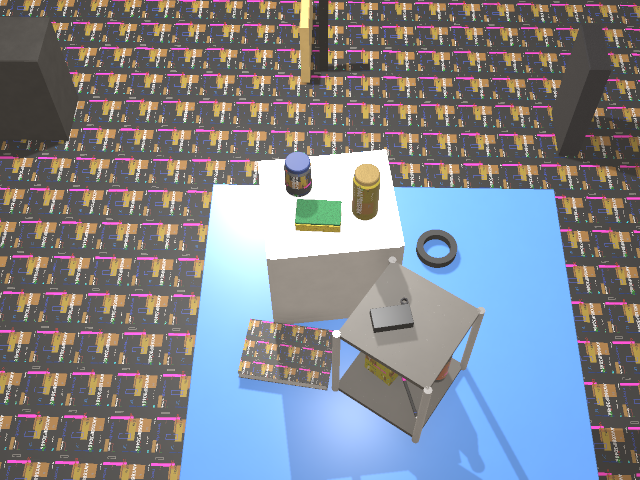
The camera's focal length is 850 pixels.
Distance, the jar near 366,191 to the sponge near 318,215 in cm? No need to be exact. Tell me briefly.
Straight line: 14 centimeters.
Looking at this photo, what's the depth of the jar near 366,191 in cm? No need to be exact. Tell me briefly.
About 193 centimeters.
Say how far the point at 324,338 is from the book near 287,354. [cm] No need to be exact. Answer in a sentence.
That's roughly 11 centimeters.
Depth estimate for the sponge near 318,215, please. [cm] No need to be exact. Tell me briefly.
200 centimeters or so.
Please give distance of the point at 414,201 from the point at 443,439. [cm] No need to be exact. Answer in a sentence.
They're about 72 centimeters apart.
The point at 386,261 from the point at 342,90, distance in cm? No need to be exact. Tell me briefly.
Just about 176 centimeters.
